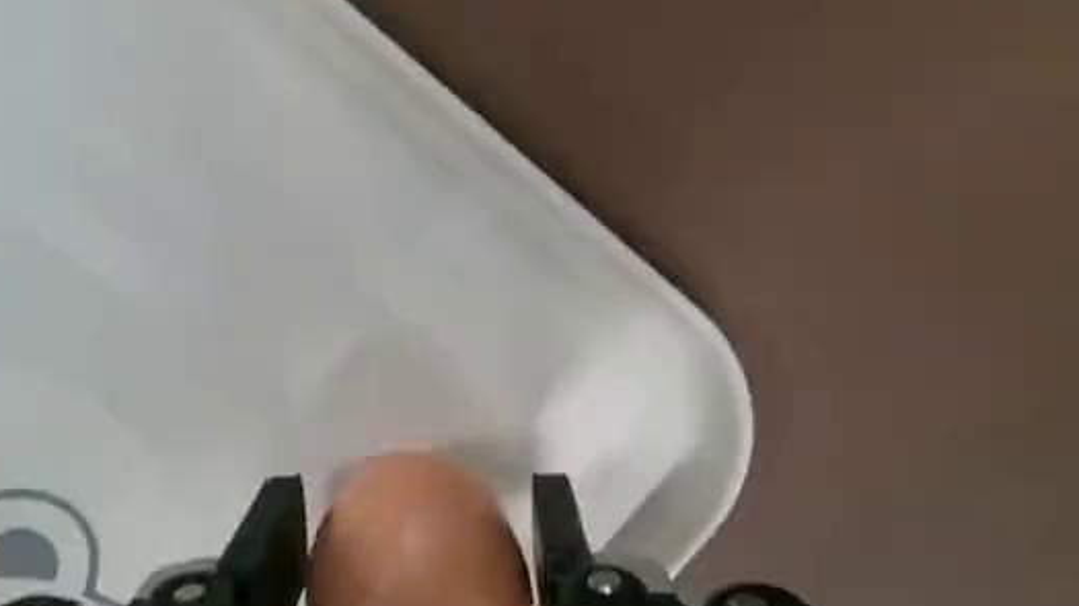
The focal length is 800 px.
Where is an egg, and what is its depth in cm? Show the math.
Pixel: (420, 596)
Edges: (309, 585), (527, 585)
Apparent size = 527 - 309 = 218 px
Physical size ~ 3.8 cm
Distance = focal length * physical size / apparent size = 800 * 3.8 / 218 = 13.9 cm
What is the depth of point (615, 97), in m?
0.170
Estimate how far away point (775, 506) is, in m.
0.178
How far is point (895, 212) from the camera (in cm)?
17.6
